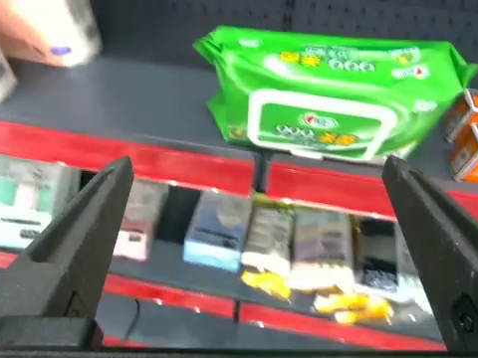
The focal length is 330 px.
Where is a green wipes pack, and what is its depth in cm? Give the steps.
Location: (324, 95)
Opposite edges: (221, 89), (449, 105)
Apparent span = sqrt((449 - 221)**2 + (105 - 89)**2) = 229 px
Physical span ~ 17.6 cm
Depth = focal length * physical span / apparent span = 330 * 17.6 / 229 = 25.4 cm
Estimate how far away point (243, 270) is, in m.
0.674
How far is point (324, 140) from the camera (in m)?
0.289
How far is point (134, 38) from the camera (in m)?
0.466
